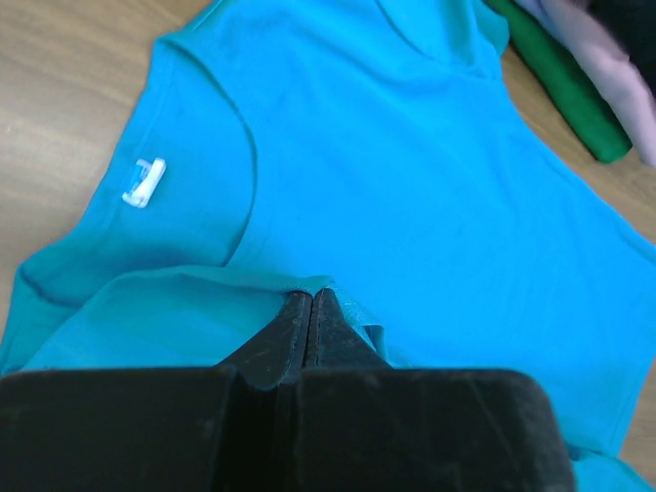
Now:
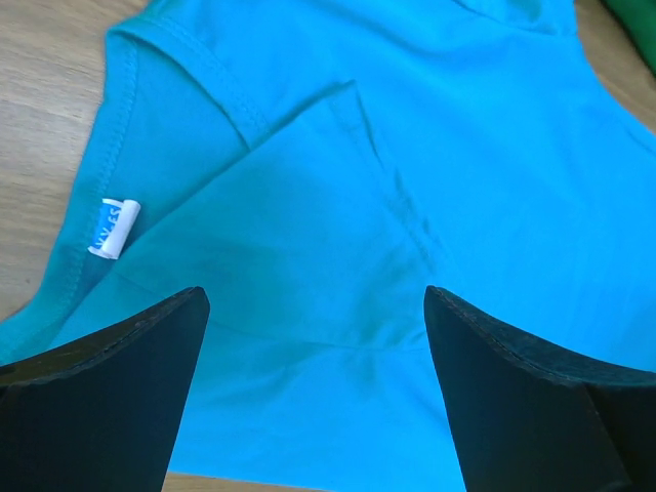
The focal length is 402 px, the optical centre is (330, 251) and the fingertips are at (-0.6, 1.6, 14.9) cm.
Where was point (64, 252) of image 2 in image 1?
[104, 194]
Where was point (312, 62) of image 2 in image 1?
[303, 81]
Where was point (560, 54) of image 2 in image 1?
[490, 94]
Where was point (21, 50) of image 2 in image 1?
[90, 48]
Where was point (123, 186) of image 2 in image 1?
[153, 153]
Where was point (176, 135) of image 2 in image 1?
[197, 121]
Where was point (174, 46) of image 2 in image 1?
[204, 55]
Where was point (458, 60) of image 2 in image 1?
[414, 91]
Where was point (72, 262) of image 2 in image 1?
[110, 202]
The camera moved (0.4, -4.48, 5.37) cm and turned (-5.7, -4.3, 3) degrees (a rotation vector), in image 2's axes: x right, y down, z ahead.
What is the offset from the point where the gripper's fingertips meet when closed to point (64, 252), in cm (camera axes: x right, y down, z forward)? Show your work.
Same point in image 1: (104, 194)
Lens distortion: small
With the camera's turn undone = (104, 194) rotated by (5.7, 4.3, -3) degrees = (135, 167)
Disparity in y = 167 - 252 = -85 px
Pixels from centre = 167 - 251 = -84 px
Depth = (focal length * move down - pixels from centre * move ahead) / disparity = (402 * (-4.48) - (-84) * 5.37) / (-85) = (-1800.96 - (-451.08)) / (-85) = -1349.88 / (-85) = 15.9 cm
Right of the camera ~ -10.7 cm
Down from the camera ~ 0.0 cm
Offset = (right, down, depth) - fingertips = (-10.7, 0.0, 15.9) - (-0.6, 1.6, 14.9) = (-10.1, -1.6, 1.0) cm
Between the fingers? no
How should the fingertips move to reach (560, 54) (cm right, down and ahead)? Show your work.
Same point in image 1: (490, 94)
Lens distortion: small
With the camera's turn undone = (490, 94) rotated by (5.7, 4.3, -3) degrees = (524, 30)
Disparity in x = 524 - 560 = -36 px
Pixels from centre = 524 - 330 = 194 px
Depth = (focal length * move right - pixels from centre * move ahead) / disparity = (402 * 0.4 - 194 * 5.37) / (-36) = (160.8 - 1041.78) / (-36) = -880.98 / (-36) = 24.5 cm
Right of the camera ~ 14.2 cm
Down from the camera ~ -12.1 cm
Offset = (right, down, depth) - fingertips = (14.2, -12.1, 24.5) - (-0.6, 1.6, 14.9) = (14.8, -13.7, 9.6) cm
Between the fingers? no
